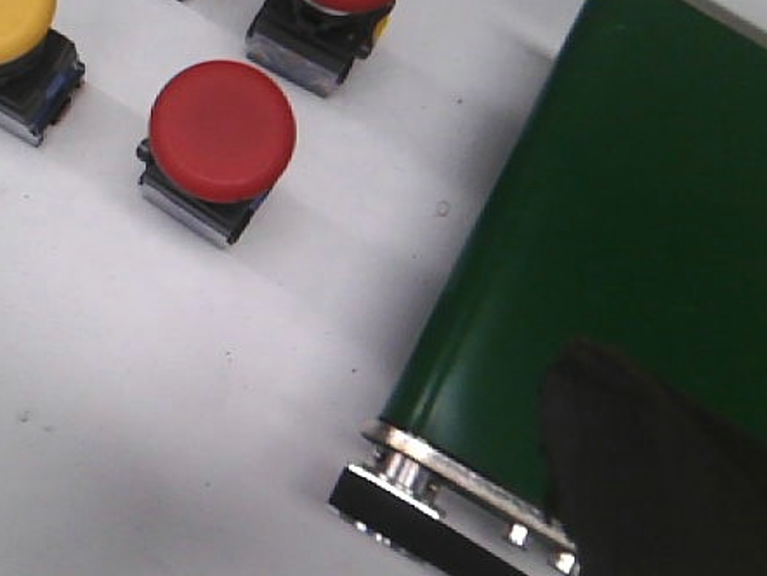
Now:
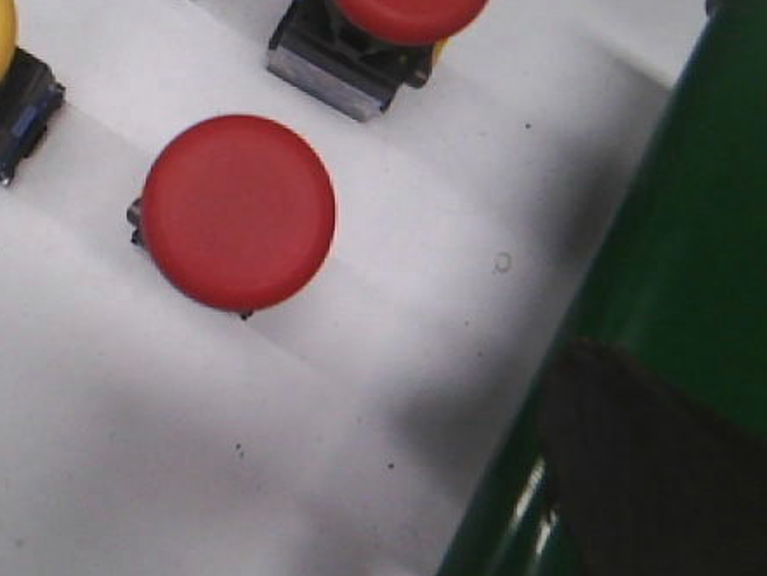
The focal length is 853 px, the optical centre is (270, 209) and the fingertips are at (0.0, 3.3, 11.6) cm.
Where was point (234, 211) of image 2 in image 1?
[218, 127]
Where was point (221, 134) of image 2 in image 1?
[208, 73]
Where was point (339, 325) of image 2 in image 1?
[309, 258]
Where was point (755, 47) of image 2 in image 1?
[616, 16]
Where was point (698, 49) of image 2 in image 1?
[575, 23]
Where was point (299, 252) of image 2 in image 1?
[268, 158]
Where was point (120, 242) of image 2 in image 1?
[129, 191]
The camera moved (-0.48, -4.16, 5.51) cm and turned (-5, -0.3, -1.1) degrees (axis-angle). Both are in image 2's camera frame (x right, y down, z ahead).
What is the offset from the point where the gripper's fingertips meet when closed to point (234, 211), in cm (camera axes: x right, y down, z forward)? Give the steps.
Match in image 1: (218, 127)
Lens distortion: small
With the camera's turn undone = (218, 127) rotated by (5, 0.3, 1.1) degrees = (224, 50)
Parallax in y = 50 − 211 = -161 px
Pixels from centre = 50 − 209 = -159 px
Depth = (focal length × move down − pixels from centre × move ahead) / parallax = (853 × (-4.16) − (-159) × 5.51) / (-161) = (-3548.48 − (-876.09)) / (-161) = -2672.39 / (-161) = 16.6 cm
Right of the camera = (x − centre x) × depth / focal length = (234 − 270) × 16.6 / 853 = -0.7 cm
Down from the camera = (y − centre y) × depth / focal length = (211 − 209) × 16.6 / 853 = 0.0 cm
From the fingertips = (right, down, depth) − fingertips = (-0.7, 0.0, 16.6) − (0.0, 3.3, 11.6) = (-0.7, -3.3, 5.0) cm
Between the fingers? no
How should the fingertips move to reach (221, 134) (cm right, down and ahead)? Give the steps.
Match in image 1: (208, 73)
Lens distortion: small
With the camera's turn undone = (208, 73) rotated by (5, 0.3, 1.1) degrees = (215, -6)
Parallax in y = -6 − 134 = -140 px
Pixels from centre = -6 − 209 = -215 px
Depth = (focal length × move down − pixels from centre × move ahead) / parallax = (853 × (-4.16) − (-215) × 5.51) / (-140) = (-3548.48 − (-1184.65)) / (-140) = -2363.83 / (-140) = 16.9 cm
Right of the camera = (x − centre x) × depth / focal length = (221 − 270) × 16.9 / 853 = -1.0 cm
Down from the camera = (y − centre y) × depth / focal length = (134 − 209) × 16.9 / 853 = -1.5 cm
From the fingertips = (right, down, depth) − fingertips = (-1.0, -1.5, 16.9) − (0.0, 3.3, 11.6) = (-1.0, -4.8, 5.3) cm
Between the fingers? no
